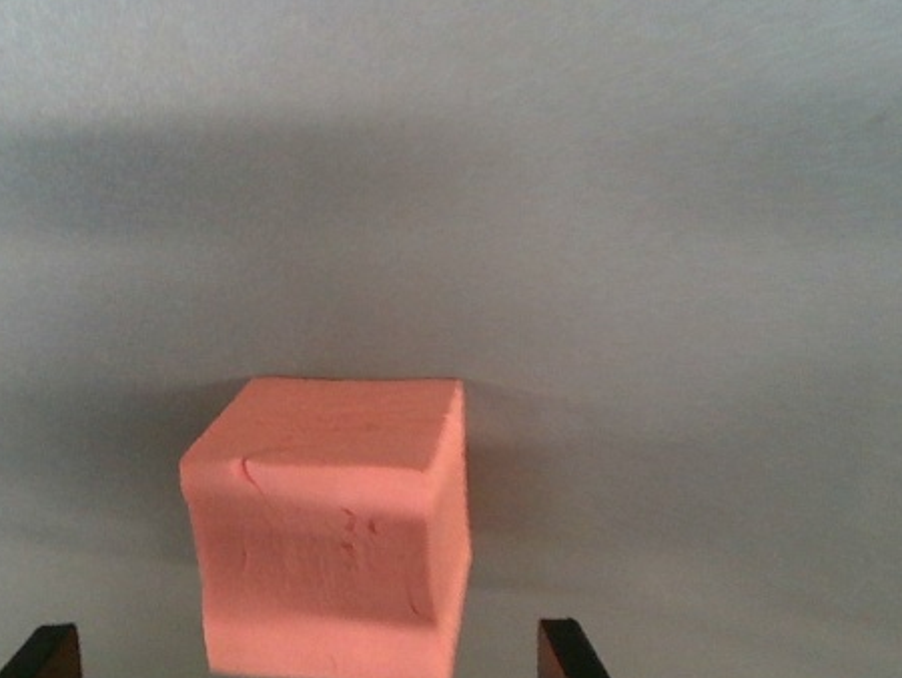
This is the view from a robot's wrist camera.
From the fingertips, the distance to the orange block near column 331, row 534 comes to 0.021m.
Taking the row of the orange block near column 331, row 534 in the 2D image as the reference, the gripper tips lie below it.
